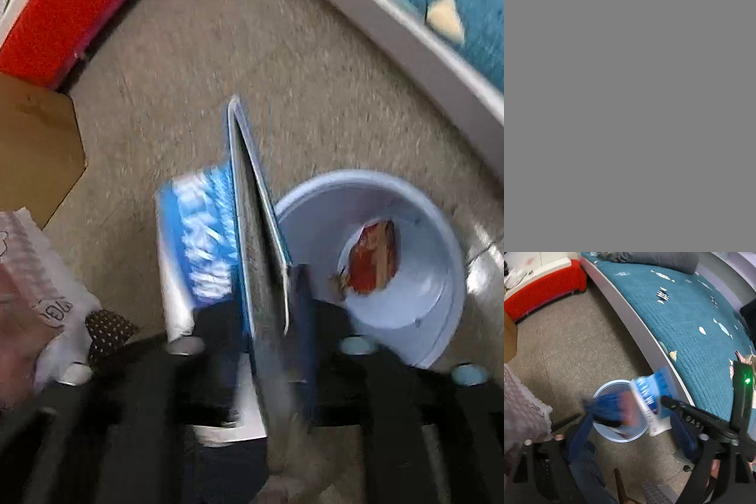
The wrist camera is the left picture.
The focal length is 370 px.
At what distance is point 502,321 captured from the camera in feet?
1.64

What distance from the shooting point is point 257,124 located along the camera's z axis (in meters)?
0.74

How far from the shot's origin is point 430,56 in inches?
8.63

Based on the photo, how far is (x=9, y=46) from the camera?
0.85m

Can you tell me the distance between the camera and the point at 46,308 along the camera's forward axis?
0.33m

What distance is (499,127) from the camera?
0.19 metres

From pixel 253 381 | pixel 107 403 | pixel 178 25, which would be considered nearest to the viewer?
pixel 107 403

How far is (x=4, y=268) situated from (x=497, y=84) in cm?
51.7

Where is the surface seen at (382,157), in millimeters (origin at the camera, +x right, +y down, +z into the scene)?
(233, -163, 608)

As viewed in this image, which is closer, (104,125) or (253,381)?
(253,381)

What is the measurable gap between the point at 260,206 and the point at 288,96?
26.38 inches

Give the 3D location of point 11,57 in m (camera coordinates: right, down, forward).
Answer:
(-0.817, -0.592, 0.889)

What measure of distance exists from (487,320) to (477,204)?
0.645 feet

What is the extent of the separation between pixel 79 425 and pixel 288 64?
0.78 meters

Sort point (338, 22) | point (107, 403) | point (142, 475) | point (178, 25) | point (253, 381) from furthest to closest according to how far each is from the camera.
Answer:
point (178, 25) → point (338, 22) → point (253, 381) → point (107, 403) → point (142, 475)

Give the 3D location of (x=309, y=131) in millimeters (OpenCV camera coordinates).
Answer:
(113, -234, 681)

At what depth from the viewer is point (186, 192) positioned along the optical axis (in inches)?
5.67

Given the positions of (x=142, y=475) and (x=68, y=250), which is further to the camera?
(x=68, y=250)

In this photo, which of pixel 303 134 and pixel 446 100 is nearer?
pixel 446 100

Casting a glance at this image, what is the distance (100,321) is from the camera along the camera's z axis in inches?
14.66

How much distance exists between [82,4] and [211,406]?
125.3cm

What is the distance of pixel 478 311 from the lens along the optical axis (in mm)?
523

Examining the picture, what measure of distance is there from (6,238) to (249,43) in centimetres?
67.0
